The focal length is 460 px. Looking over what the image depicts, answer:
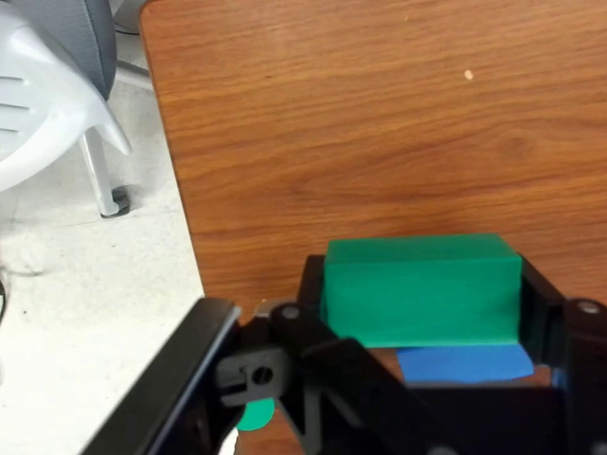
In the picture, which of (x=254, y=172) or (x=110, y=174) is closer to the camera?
(x=254, y=172)

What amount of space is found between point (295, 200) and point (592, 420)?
25.6cm

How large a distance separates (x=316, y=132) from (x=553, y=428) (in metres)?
0.246

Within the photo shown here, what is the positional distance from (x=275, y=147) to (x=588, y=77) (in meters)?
0.197

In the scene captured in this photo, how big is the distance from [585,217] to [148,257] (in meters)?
1.089

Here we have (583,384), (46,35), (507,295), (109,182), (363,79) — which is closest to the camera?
(583,384)

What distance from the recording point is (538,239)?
0.297 m

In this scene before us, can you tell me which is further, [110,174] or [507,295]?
[110,174]

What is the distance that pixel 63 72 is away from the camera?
50.0cm

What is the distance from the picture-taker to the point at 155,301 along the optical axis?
4.079 ft

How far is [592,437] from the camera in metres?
0.069

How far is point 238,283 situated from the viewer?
1.118 ft

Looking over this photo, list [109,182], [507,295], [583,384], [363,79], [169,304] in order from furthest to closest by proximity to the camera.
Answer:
[169,304] > [109,182] > [363,79] > [507,295] > [583,384]

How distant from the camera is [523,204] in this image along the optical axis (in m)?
0.293

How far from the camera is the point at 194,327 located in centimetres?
11.4

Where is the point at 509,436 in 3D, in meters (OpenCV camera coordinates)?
(0.037, 0.037, 0.080)

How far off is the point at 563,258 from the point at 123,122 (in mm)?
1036

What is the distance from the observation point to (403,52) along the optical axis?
28.2cm

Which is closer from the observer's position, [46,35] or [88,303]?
[46,35]

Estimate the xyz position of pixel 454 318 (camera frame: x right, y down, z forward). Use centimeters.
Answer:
(4.7, 2.8, 14.2)

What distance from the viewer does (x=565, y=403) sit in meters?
0.082

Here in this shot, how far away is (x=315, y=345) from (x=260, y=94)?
0.233 meters

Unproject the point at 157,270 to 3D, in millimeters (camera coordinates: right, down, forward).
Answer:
(-372, 109, 1219)
